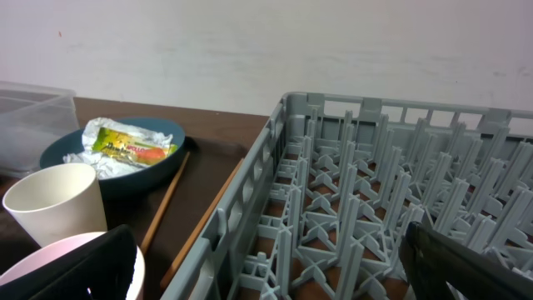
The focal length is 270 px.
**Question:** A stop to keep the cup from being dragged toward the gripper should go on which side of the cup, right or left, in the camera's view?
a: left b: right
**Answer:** b

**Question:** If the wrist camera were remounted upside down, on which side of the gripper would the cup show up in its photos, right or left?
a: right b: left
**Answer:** a

